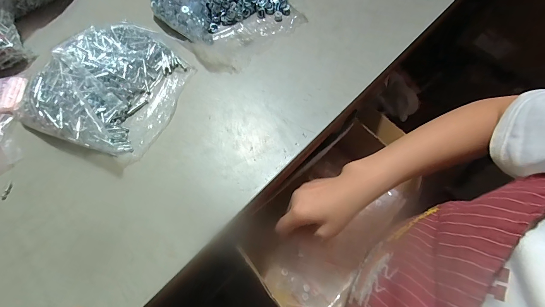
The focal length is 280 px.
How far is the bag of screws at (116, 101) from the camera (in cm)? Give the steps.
Edges: (36, 72), (171, 120)
Physical span ≈ 20.9 cm
Apparent span = √((171 − 36)² + (120 − 72)²) = 143 px
Depth = focal length × physical span / apparent span = 280 × 20.9 / 143 = 40.9 cm
